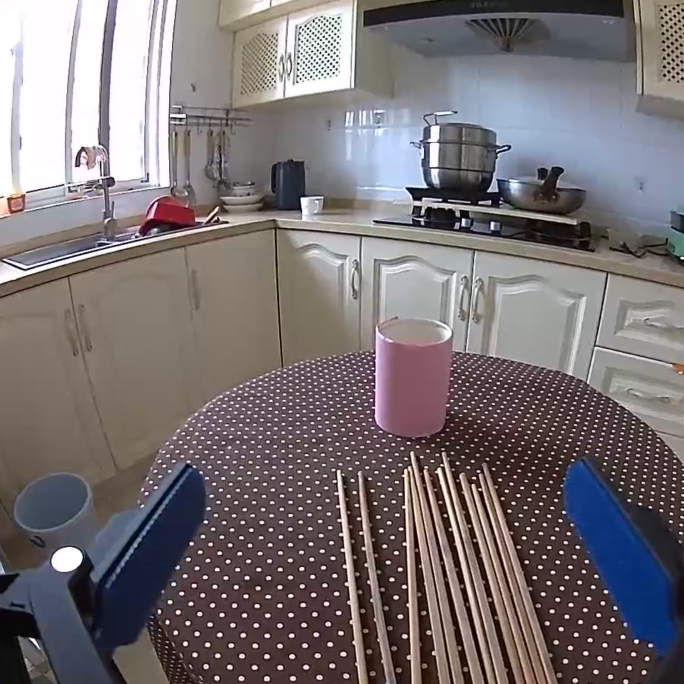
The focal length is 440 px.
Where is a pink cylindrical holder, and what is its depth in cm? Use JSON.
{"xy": [412, 378], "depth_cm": 44.8}
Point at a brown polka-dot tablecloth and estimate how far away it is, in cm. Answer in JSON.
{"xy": [273, 434], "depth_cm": 47.0}
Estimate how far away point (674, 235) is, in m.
1.17
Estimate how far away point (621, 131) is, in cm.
139.9
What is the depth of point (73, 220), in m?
1.40
